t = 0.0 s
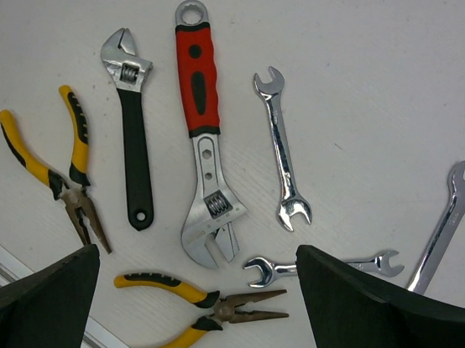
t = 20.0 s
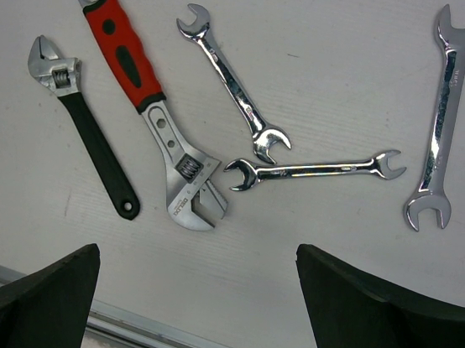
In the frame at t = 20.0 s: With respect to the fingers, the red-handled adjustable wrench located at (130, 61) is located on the left.
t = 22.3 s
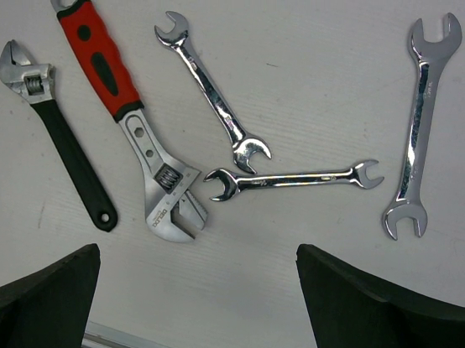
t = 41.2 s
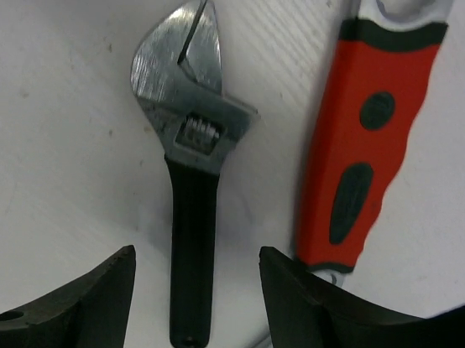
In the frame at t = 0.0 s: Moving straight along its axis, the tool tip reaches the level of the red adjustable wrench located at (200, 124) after 170 mm.
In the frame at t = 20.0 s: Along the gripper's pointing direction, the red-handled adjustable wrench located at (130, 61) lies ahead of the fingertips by 201 mm.
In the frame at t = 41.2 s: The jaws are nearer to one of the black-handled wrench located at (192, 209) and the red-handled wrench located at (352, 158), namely the black-handled wrench.
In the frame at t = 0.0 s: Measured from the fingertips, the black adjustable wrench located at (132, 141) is 186 mm away.
